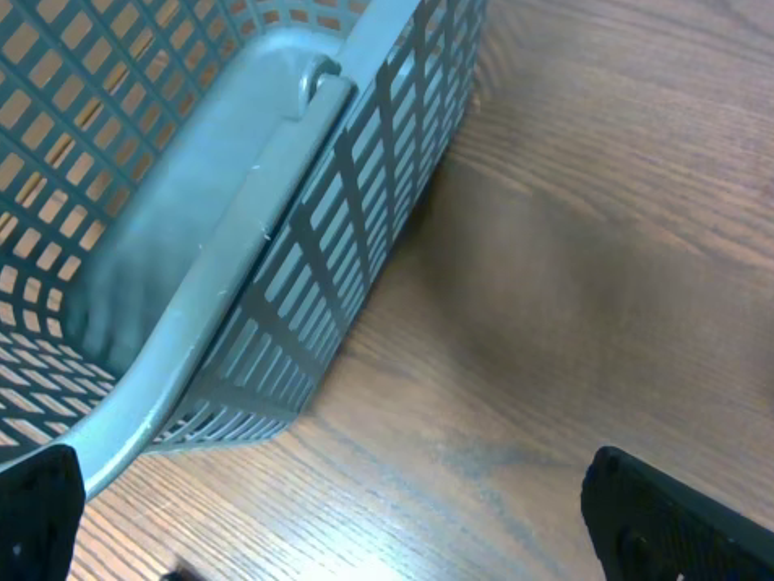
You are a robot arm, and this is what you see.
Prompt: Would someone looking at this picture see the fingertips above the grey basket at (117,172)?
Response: no

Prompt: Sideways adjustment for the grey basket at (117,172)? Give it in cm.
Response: left 17.8 cm

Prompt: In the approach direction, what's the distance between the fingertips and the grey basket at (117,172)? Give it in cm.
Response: about 36.9 cm

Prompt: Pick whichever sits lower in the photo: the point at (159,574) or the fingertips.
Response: the point at (159,574)

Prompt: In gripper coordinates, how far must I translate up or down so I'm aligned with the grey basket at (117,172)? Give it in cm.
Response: down 3.4 cm

